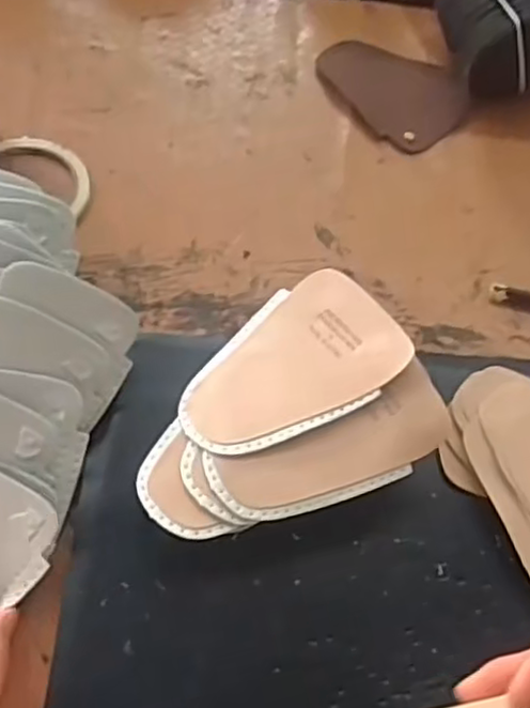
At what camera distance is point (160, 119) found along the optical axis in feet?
1.939

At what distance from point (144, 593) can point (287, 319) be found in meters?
0.174

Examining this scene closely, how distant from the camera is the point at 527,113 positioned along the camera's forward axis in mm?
608

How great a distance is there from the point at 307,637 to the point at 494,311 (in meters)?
0.264

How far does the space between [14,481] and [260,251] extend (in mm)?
236

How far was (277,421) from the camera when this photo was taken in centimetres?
39.7

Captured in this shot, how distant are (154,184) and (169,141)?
4.5 centimetres

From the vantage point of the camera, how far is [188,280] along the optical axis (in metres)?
0.513

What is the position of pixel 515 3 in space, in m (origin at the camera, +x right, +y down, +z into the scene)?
(0.186, -0.257, 0.567)

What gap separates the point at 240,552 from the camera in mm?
393

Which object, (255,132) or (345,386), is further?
(255,132)

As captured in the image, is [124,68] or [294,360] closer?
[294,360]

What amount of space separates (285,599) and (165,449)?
104 mm

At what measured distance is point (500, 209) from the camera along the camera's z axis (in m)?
0.563

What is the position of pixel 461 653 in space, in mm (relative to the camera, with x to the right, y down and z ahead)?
(104, 158, 373)

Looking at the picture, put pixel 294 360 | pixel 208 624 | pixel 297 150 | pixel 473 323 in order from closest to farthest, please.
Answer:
pixel 208 624, pixel 294 360, pixel 473 323, pixel 297 150

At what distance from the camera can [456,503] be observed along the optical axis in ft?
1.359

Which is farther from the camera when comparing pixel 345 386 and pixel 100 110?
pixel 100 110

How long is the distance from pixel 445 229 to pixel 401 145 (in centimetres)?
8.3

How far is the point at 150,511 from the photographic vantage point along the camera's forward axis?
0.377 meters

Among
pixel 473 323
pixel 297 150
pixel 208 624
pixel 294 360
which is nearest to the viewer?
pixel 208 624

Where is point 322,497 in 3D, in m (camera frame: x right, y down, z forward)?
(0.030, 0.077, 0.384)

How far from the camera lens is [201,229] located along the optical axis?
1.762 ft
